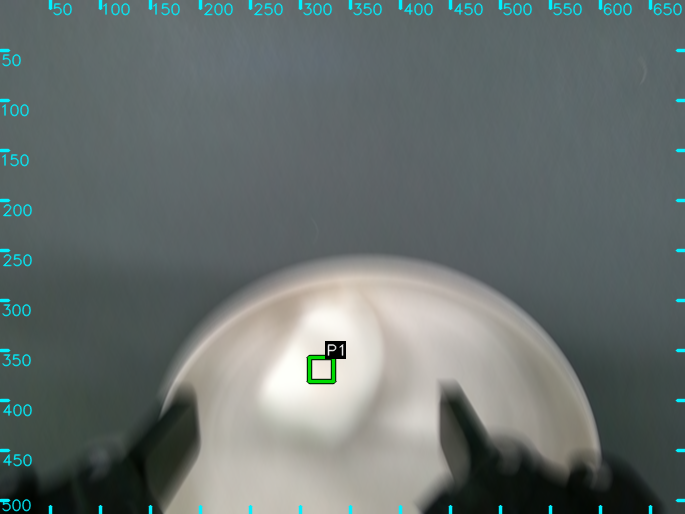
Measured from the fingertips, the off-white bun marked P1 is 29 millimetres away.
